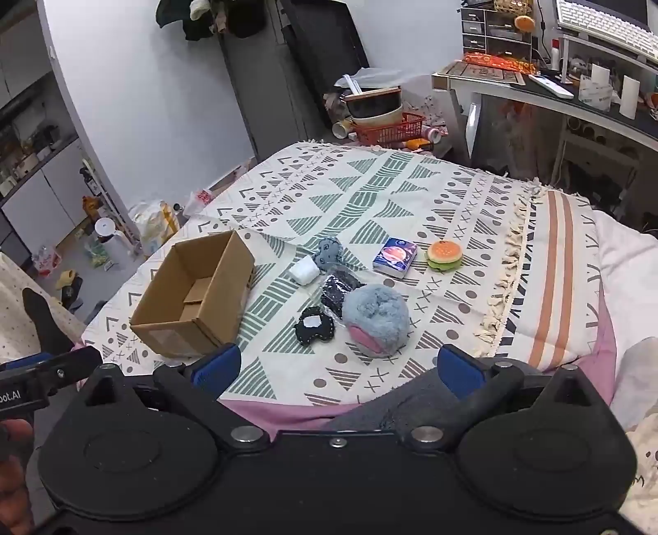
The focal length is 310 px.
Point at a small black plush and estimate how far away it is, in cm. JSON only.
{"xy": [323, 331], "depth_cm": 41.6}
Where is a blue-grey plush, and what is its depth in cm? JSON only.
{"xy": [375, 309], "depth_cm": 37.5}
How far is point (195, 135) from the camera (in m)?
1.458
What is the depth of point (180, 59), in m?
1.170
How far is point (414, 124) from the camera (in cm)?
78.4
